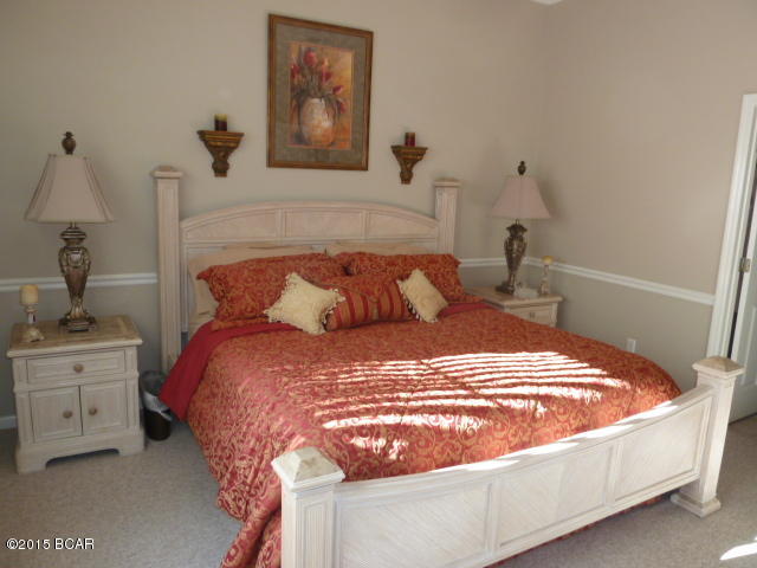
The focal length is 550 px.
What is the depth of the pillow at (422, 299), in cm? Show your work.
Opposite edges: (406, 277), (437, 320)
True size ≈ 31.3 cm
Size in pixels = √((437 - 406)² + (320 - 277)²) = 53 px
Depth = focal length × true size / size in pixels = 550 × 31.3 / 53 = 324.8 cm
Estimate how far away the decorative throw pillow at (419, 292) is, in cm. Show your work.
Opposite edges: (407, 276), (437, 319)
True size ≈ 31.1 cm
Size in pixels = √((437 - 407)² + (319 - 276)²) = 52 px
Depth = focal length × true size / size in pixels = 550 × 31.1 / 52 = 328.9 cm
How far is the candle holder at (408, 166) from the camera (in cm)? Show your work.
Opposite edges: (407, 145), (407, 185)
True size ≈ 30.2 cm
Size in pixels = 185 - 145 = 40 px
Depth = focal length × true size / size in pixels = 550 × 30.2 / 40 = 415.2 cm
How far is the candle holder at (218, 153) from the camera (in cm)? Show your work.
Opposite edges: (220, 130), (220, 177)
True size ≈ 28.4 cm
Size in pixels = 177 - 130 = 47 px
Depth = focal length × true size / size in pixels = 550 × 28.4 / 47 = 332.3 cm
